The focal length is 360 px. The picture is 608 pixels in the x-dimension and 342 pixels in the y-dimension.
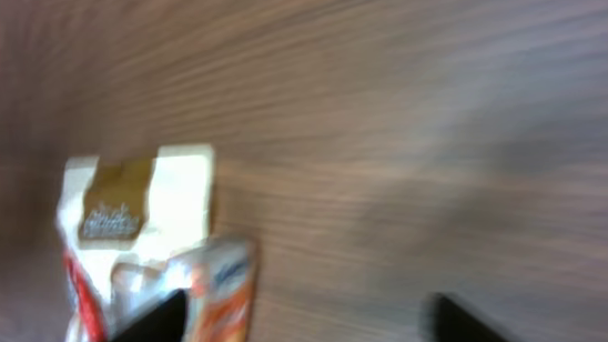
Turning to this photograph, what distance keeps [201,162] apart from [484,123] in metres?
0.167

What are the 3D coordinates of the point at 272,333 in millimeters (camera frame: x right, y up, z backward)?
(-19, -100, -220)

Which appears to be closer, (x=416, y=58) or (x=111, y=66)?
(x=416, y=58)

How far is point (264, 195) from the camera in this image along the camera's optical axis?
0.714 feet

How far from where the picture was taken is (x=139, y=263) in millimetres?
235

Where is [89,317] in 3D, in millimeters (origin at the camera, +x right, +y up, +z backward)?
(-153, -104, -256)

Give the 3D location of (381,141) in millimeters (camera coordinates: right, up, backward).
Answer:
(40, 15, -184)

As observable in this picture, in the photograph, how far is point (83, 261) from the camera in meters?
0.263

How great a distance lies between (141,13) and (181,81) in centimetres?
6.3

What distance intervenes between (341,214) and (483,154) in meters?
0.077

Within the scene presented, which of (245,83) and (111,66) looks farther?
(111,66)

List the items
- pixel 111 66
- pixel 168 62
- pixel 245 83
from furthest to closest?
pixel 111 66, pixel 168 62, pixel 245 83

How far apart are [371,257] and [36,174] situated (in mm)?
315

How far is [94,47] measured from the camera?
0.930 feet

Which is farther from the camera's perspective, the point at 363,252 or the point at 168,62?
the point at 168,62

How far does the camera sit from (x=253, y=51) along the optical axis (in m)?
0.217

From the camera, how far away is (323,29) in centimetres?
19.5

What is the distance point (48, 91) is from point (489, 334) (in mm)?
370

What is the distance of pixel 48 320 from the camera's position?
33.2 centimetres

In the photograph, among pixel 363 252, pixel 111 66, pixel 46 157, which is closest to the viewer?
pixel 363 252

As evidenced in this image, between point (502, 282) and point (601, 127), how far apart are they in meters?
0.077

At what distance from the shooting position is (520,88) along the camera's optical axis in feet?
0.506

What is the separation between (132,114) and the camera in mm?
267
